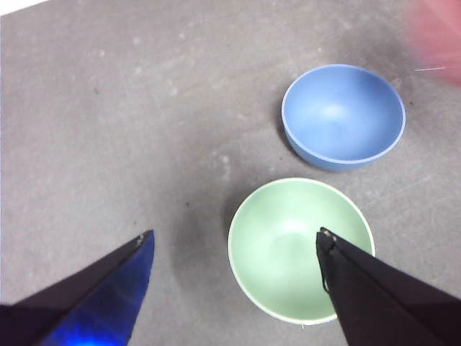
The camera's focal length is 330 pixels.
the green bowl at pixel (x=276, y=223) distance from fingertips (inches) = 11.3
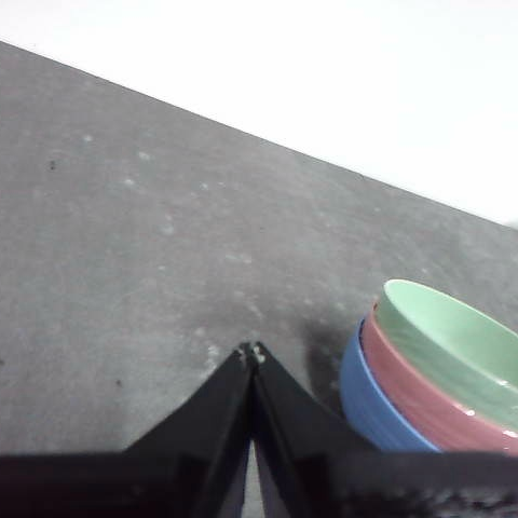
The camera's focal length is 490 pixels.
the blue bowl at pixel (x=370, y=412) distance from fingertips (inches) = 9.3
